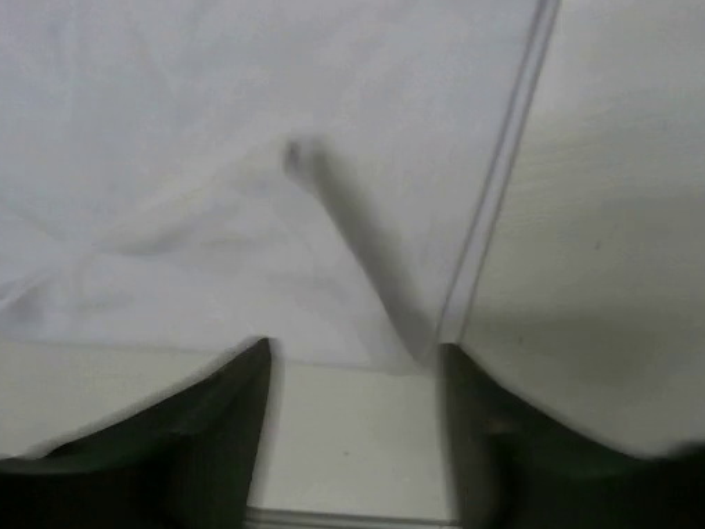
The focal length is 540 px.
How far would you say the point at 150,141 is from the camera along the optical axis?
0.846ft

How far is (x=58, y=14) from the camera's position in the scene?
254 mm

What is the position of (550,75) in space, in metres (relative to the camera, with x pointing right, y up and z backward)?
(0.067, 0.064, -0.184)

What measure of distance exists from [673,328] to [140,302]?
0.26m

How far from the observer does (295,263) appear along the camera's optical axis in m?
0.25

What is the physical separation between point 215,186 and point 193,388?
0.16m

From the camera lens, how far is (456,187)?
0.21 m

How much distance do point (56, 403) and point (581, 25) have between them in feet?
1.21

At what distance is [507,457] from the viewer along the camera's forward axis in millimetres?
70

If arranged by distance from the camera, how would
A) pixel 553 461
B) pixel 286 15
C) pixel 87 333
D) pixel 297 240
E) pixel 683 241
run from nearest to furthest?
1. pixel 553 461
2. pixel 683 241
3. pixel 286 15
4. pixel 297 240
5. pixel 87 333

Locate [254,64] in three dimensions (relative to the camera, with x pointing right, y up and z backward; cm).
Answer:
(-3.9, 8.0, -22.5)

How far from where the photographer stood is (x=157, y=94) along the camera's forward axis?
0.814 ft

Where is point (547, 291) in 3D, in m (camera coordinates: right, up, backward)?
(0.076, -0.011, -0.207)

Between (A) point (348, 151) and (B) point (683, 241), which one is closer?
(B) point (683, 241)

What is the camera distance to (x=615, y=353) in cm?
20.4

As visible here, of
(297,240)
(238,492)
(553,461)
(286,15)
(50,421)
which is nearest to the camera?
(553,461)

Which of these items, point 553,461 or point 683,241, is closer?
point 553,461

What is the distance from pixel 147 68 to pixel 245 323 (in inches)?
4.86

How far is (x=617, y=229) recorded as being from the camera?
0.625ft

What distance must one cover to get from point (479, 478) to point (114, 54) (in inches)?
9.63

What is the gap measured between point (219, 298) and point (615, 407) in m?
0.19

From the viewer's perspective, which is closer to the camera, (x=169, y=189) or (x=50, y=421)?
(x=169, y=189)

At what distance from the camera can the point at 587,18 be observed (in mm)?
174
